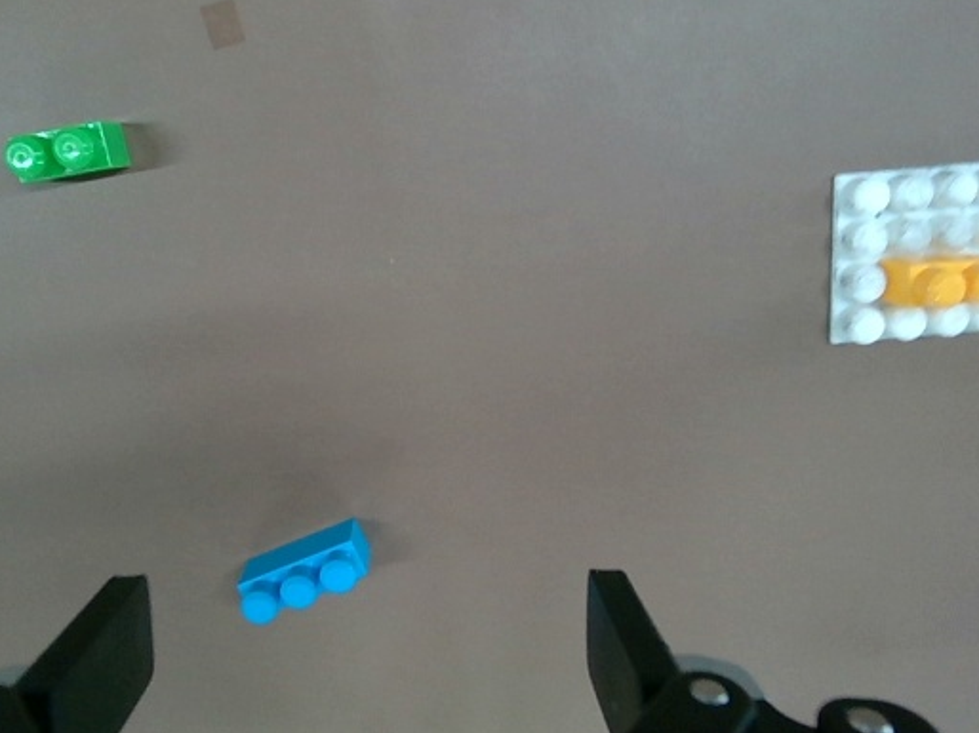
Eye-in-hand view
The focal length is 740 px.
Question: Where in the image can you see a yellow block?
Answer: (947,280)

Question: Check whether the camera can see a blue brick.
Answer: Yes

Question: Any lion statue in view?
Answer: No

